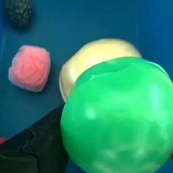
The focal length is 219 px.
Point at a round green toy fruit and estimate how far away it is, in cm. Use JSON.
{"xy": [122, 122], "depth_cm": 7.1}
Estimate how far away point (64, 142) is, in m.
0.081
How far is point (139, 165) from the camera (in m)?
0.074
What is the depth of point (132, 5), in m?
0.192
